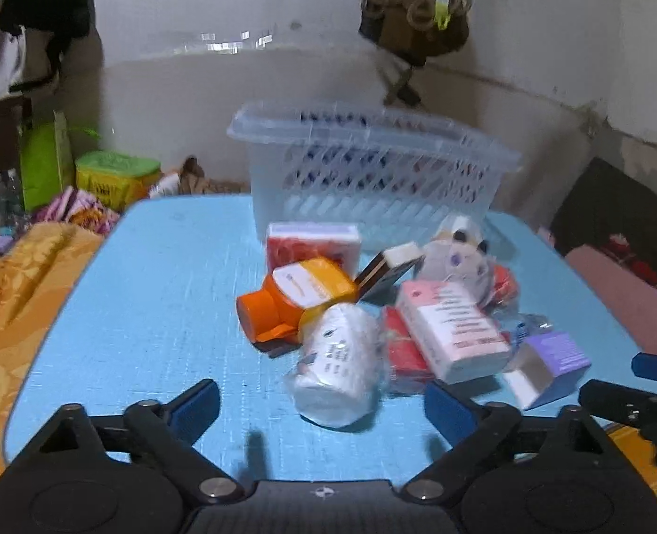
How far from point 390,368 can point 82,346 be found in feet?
0.730

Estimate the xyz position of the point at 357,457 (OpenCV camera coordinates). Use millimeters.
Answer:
(16, 104, 172)

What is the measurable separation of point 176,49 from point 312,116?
30.14 inches

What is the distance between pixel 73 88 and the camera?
82.6 cm

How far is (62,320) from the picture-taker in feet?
0.753

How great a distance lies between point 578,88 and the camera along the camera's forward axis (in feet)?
3.080

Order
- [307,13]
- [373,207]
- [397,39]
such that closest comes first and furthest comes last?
[373,207]
[397,39]
[307,13]

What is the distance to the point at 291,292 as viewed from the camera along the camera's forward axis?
0.229 m

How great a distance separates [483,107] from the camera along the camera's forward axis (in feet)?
3.297

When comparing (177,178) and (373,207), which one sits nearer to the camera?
(373,207)

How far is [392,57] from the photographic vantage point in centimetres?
92.0

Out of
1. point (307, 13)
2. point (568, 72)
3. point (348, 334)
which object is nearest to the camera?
point (348, 334)

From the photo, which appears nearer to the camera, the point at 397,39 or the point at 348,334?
the point at 348,334

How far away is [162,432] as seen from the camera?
0.075m

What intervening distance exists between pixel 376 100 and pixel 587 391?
1.034 metres

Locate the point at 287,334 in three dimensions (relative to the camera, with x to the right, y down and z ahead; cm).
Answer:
(-2.7, 4.4, 22.4)

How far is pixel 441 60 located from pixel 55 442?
1.185 m

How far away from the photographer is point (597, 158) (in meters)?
1.027

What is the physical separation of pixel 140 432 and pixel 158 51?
113.9 cm

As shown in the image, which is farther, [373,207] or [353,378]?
[373,207]

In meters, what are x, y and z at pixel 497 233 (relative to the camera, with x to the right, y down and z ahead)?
(0.234, -0.051, 0.450)

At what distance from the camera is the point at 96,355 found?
0.678 ft

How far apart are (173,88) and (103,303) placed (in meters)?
0.918
